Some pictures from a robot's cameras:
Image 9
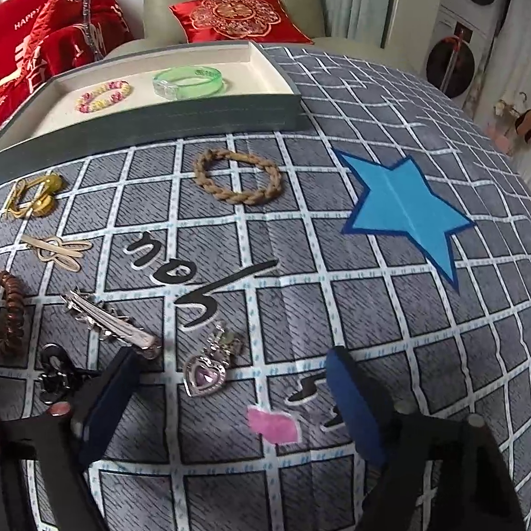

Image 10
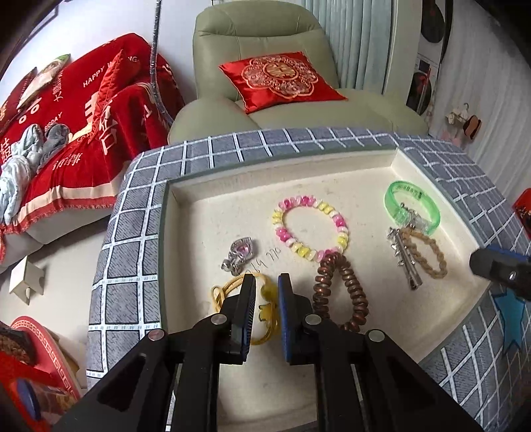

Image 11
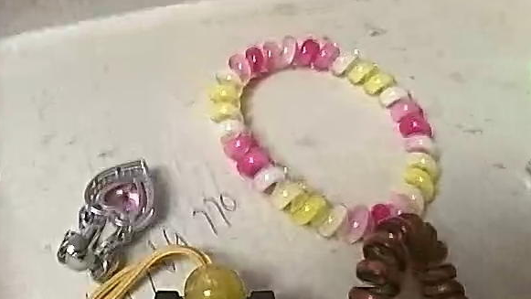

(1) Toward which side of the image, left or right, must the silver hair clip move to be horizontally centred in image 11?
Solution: right
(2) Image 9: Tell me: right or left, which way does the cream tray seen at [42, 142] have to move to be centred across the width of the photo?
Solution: right
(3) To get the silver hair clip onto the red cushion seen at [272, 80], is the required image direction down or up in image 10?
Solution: up
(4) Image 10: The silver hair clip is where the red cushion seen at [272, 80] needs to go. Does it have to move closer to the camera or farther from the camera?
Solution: closer
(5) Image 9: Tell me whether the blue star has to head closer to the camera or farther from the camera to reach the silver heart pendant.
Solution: closer
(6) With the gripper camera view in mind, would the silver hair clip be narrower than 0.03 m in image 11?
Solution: yep
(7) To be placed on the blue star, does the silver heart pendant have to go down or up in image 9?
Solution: up
